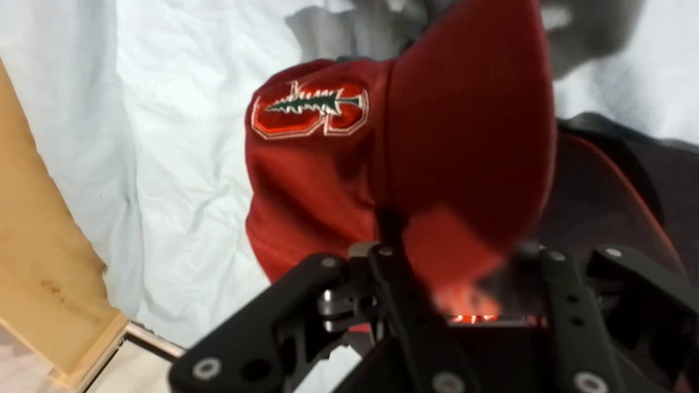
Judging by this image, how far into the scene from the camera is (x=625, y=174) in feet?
0.792

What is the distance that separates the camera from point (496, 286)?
0.408ft

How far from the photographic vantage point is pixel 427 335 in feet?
0.272

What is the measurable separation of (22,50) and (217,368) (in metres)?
0.355

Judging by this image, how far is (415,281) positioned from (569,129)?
186 millimetres

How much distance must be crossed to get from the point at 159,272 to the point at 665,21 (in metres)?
0.693

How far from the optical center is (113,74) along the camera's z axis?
33.2 centimetres

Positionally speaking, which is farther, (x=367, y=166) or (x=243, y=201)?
(x=243, y=201)

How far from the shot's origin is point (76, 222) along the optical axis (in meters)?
0.541

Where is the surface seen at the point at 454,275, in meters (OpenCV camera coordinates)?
(0.036, 0.027, 0.141)

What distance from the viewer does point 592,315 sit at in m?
0.090

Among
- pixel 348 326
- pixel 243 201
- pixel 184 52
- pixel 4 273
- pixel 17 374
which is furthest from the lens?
pixel 17 374

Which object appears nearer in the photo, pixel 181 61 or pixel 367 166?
pixel 367 166

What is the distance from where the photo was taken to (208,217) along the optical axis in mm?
482

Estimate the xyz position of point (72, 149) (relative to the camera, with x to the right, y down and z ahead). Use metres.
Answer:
(-0.274, -0.048, 0.394)

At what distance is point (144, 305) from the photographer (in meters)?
0.815

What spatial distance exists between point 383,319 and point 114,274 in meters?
0.738
